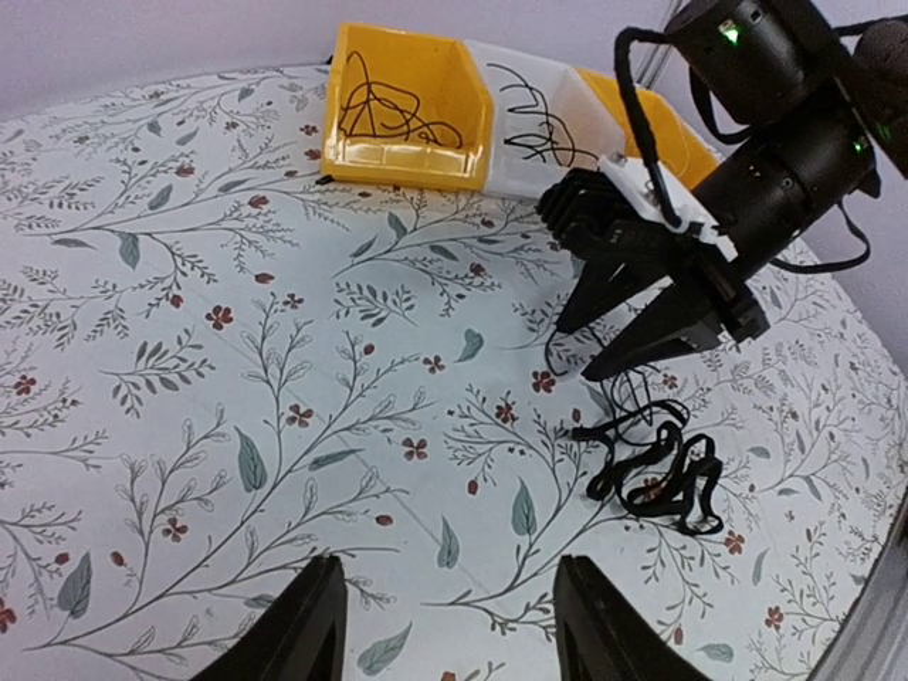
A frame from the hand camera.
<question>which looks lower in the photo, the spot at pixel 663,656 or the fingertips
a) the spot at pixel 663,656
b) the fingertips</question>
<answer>a) the spot at pixel 663,656</answer>
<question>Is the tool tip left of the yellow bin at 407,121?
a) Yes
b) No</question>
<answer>b) No</answer>
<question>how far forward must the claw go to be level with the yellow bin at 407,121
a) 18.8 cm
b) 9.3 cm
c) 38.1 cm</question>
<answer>c) 38.1 cm</answer>
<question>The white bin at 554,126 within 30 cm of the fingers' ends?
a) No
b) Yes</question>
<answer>a) No</answer>
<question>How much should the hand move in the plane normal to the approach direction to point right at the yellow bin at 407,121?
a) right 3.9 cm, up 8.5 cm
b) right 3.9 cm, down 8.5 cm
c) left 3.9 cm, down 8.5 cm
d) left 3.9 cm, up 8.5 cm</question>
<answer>d) left 3.9 cm, up 8.5 cm</answer>
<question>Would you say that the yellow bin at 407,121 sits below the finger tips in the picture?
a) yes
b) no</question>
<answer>b) no</answer>
